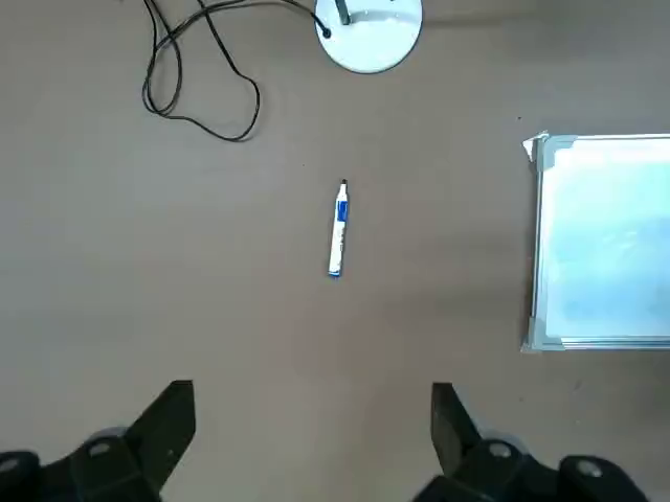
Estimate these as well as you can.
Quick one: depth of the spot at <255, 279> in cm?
59.0 cm.
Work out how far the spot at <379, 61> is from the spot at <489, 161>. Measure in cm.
20.1 cm.
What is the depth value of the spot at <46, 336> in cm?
61.5 cm.
